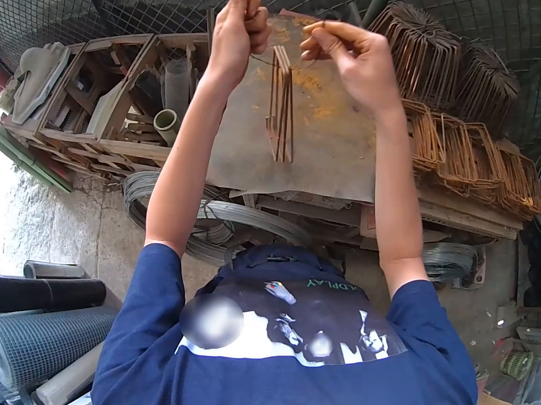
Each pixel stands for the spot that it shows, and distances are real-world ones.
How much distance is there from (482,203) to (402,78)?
0.408m

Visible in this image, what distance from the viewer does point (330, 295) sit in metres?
0.329

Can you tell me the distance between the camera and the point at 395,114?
0.763 feet

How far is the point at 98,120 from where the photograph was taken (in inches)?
42.43

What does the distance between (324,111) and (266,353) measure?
0.523m

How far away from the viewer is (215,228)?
1.428 meters

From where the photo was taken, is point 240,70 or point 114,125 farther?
point 114,125

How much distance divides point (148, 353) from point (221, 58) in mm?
305

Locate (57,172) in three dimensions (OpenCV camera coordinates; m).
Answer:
(-1.658, -0.199, 1.395)

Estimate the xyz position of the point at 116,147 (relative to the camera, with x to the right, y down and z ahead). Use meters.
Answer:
(-0.577, -0.196, 0.785)

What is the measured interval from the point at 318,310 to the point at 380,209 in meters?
0.162

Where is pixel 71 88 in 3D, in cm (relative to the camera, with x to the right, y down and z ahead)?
(-105.5, -57.7, 88.6)

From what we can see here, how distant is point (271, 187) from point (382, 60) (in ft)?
1.133

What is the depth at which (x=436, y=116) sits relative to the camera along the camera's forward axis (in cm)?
51.9

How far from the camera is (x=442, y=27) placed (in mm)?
438

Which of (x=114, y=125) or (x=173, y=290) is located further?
(x=114, y=125)

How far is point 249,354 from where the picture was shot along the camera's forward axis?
0.202 m

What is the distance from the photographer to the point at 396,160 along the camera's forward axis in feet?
0.858

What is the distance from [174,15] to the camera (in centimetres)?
90.4

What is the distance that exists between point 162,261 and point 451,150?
0.696 m
